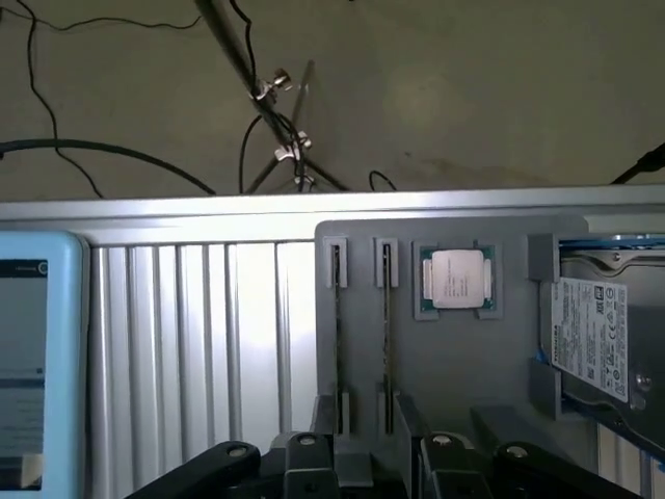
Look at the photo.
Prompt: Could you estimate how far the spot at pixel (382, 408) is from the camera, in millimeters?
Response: 297mm

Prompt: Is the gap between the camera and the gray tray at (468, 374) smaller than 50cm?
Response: yes

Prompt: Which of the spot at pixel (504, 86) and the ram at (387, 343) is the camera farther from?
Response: the spot at pixel (504, 86)

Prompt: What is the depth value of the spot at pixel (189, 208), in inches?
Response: 12.6in

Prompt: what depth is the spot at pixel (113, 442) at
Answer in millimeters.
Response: 320mm

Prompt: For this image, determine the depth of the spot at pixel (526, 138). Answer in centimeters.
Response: 116.2cm

